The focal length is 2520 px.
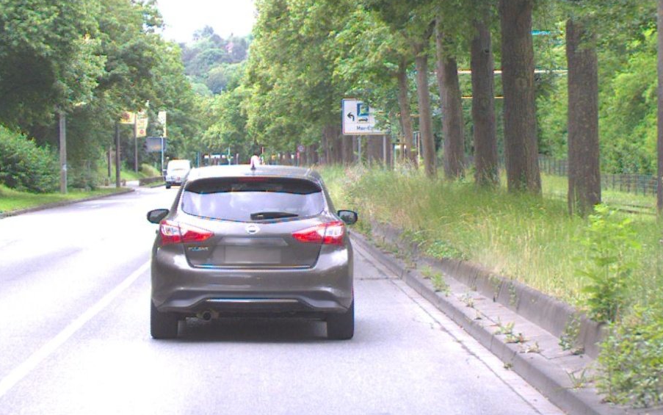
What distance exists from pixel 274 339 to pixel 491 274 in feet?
22.0

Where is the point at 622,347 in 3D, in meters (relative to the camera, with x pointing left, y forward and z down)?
(-1.92, 16.56, 0.91)

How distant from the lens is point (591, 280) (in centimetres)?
2098

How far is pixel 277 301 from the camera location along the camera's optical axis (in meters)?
20.6

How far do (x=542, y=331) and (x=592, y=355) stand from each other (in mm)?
2577

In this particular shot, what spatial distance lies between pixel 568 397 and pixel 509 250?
1176 cm

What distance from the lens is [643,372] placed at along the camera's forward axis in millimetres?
15821

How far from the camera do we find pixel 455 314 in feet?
83.5

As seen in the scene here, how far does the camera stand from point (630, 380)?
577 inches

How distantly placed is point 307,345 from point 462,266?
38.3ft

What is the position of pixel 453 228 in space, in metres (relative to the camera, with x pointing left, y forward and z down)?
(-1.76, 36.40, 0.29)

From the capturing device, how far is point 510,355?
19.9 meters

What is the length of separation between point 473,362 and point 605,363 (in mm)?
2270

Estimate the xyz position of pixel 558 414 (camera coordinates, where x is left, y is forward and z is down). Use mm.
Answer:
(-1378, 15321, 1249)

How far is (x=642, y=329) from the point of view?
16.1 meters

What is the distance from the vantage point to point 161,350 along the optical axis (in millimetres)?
20448

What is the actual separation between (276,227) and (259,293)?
1.88ft

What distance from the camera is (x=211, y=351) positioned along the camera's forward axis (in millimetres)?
20232
